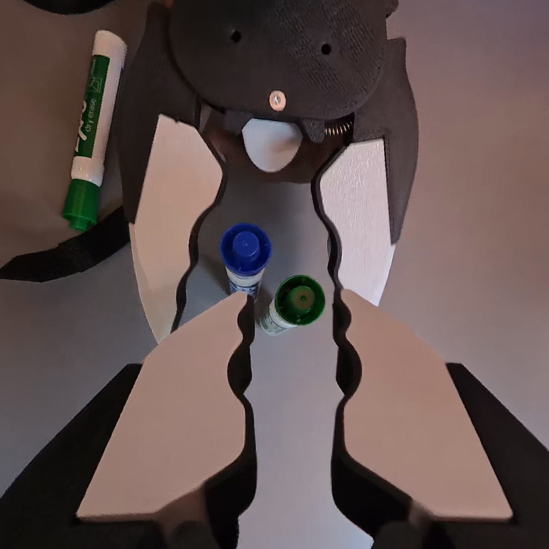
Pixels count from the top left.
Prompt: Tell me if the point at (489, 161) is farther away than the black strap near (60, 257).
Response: yes

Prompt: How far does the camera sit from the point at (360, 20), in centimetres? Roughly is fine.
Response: It's about 14 centimetres away.

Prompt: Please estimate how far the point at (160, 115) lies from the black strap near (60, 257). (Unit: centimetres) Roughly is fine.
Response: 13 centimetres or so.

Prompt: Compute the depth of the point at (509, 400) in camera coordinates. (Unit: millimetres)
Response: 256 millimetres.

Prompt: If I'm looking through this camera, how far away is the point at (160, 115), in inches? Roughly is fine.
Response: 6 inches.

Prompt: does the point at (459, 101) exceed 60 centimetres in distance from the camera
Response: no

